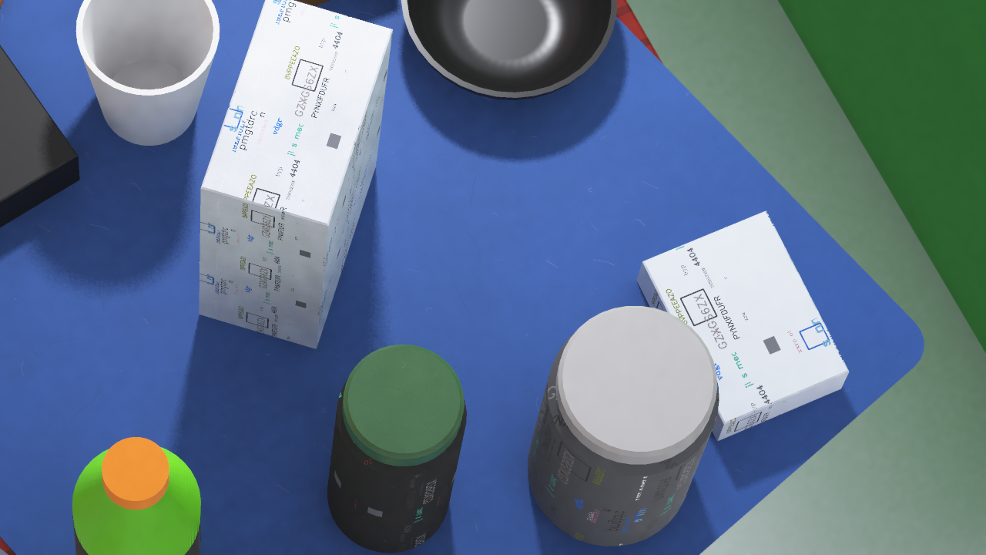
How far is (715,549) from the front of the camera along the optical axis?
2607 mm

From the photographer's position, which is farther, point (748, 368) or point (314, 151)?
point (748, 368)

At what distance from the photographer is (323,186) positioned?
1791mm

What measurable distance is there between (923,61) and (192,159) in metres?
0.721

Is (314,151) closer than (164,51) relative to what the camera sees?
Yes

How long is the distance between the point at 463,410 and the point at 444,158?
0.236 metres

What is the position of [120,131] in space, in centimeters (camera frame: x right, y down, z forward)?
(-18.8, -7.4, 196.3)

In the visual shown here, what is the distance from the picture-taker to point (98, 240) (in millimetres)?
1954

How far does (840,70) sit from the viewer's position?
269.9 cm

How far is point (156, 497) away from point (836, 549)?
958 mm

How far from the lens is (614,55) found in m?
2.011

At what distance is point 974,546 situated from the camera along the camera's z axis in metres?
2.622

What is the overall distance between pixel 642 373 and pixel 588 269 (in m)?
0.174

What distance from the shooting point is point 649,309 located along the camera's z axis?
1.814 meters

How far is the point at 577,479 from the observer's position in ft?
6.024

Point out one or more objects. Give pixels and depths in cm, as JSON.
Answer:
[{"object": "box", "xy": [291, 170], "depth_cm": 179.3}, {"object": "bottle", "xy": [136, 502], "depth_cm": 173.4}]

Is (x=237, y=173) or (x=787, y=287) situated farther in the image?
(x=787, y=287)

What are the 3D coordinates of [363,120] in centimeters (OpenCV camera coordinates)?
(-6.0, -7.3, 180.7)
